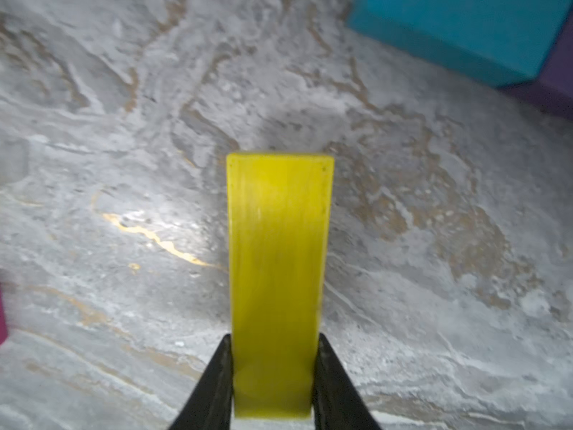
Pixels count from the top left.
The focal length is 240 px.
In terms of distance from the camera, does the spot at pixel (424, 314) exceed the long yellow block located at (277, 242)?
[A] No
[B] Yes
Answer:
[B] Yes
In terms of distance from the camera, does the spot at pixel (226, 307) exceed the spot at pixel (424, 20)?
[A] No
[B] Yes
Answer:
[B] Yes
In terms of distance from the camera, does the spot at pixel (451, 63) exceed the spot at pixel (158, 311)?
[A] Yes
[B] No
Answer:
[B] No
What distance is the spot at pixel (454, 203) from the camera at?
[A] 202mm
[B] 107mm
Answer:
[B] 107mm
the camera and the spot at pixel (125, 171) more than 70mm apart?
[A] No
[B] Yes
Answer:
[B] Yes
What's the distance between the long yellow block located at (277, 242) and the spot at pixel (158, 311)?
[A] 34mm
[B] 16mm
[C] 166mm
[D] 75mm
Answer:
[D] 75mm
